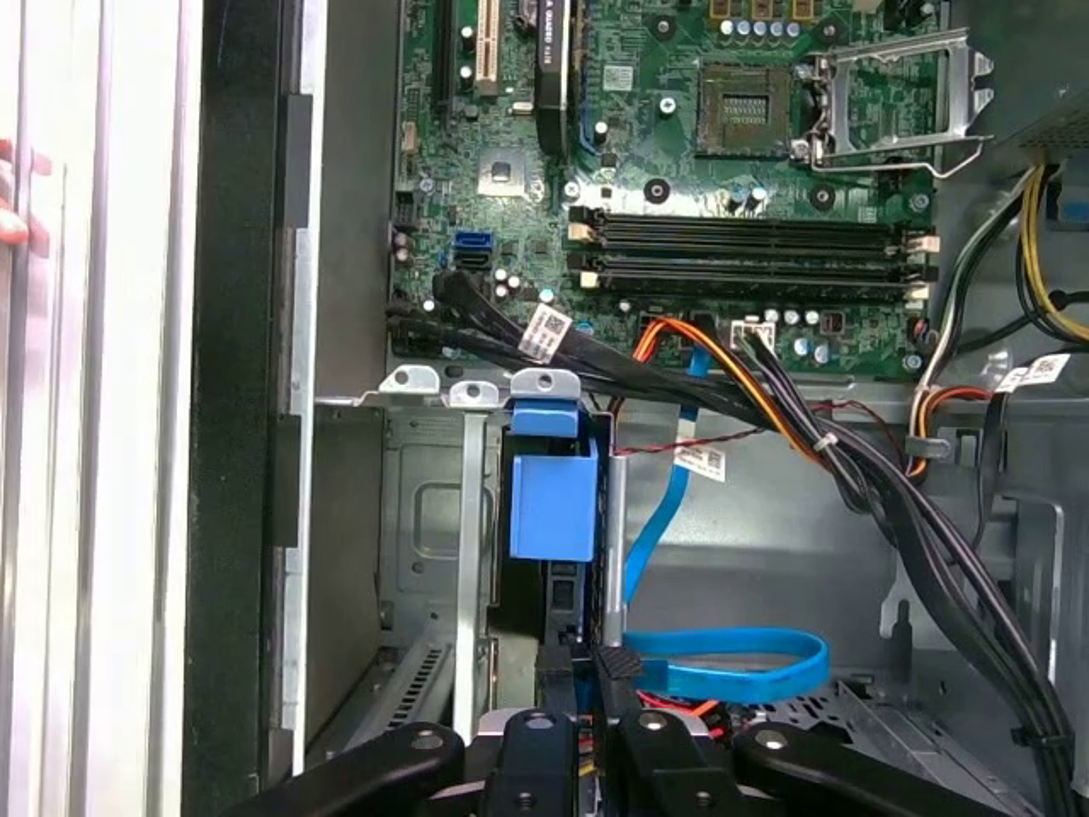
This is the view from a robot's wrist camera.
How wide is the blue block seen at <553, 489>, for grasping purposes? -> Approximately 2.1 cm.
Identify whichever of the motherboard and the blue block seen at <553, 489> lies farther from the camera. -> Farther: the motherboard
